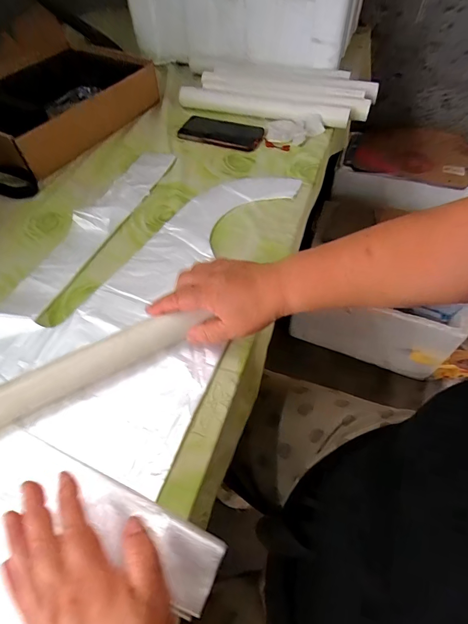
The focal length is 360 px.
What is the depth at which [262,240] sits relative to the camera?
54.4 centimetres

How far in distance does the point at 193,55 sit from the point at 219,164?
1.247 feet

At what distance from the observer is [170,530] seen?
314 mm

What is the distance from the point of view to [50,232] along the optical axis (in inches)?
21.94

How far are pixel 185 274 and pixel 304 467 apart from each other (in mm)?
287

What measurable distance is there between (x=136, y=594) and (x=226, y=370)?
0.220 m

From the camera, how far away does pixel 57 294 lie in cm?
48.0

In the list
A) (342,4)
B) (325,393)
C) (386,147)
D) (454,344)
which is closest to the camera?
(325,393)

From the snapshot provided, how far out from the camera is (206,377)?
1.342ft

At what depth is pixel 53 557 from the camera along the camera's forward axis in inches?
10.28

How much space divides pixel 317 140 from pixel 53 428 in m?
0.668

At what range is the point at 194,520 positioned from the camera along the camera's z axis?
0.380m

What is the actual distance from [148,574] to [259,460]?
0.259 metres

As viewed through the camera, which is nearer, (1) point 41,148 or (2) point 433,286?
(2) point 433,286

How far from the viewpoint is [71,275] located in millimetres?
498

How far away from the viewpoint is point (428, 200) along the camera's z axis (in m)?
1.163

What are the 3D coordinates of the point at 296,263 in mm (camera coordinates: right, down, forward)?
(64, -50, 366)

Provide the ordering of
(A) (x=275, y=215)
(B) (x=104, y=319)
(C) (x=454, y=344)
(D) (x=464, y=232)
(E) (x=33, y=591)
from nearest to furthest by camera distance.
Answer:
(E) (x=33, y=591) → (D) (x=464, y=232) → (B) (x=104, y=319) → (A) (x=275, y=215) → (C) (x=454, y=344)

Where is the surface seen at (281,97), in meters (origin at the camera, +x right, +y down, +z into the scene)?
(0.097, -0.439, 0.729)

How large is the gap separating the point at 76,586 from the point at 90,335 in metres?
0.268

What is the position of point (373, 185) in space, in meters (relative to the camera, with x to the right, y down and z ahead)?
(0.451, -0.409, 1.151)

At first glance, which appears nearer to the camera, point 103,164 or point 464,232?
point 464,232

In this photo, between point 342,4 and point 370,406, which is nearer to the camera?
point 370,406
